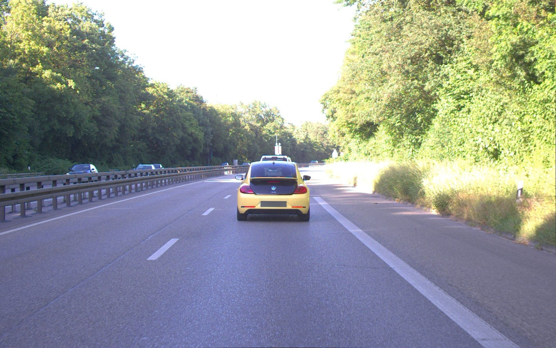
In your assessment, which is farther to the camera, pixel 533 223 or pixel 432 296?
pixel 533 223

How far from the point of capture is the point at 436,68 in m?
51.7

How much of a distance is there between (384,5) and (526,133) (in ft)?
87.6

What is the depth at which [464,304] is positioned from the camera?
10554 millimetres

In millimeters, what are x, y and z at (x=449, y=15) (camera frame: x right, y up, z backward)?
(11015, 9782, -62975)

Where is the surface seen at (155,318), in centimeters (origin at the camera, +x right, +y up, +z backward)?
(-115, -141, -950)

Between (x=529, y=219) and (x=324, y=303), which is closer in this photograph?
(x=324, y=303)

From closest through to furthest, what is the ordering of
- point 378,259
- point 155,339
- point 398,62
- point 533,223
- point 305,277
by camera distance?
point 155,339, point 305,277, point 378,259, point 533,223, point 398,62

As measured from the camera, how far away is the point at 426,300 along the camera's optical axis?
1079 centimetres

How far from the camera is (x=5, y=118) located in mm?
78939

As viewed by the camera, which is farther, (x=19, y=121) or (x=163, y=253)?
(x=19, y=121)

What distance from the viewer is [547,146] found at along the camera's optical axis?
3066 centimetres

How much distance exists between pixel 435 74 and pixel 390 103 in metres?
3.06

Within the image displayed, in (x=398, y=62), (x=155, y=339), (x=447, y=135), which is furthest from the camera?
(x=398, y=62)

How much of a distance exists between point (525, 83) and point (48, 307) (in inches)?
926

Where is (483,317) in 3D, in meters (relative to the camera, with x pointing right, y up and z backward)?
(2.05, -1.43, -9.79)

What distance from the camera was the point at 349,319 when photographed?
31.4ft

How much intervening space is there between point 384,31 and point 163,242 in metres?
42.4

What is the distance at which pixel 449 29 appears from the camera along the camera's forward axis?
51487 millimetres

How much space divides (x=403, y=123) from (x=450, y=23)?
1477cm

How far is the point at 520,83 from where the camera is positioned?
3465cm

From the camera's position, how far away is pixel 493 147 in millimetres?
35265

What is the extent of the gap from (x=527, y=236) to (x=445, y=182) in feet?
30.7
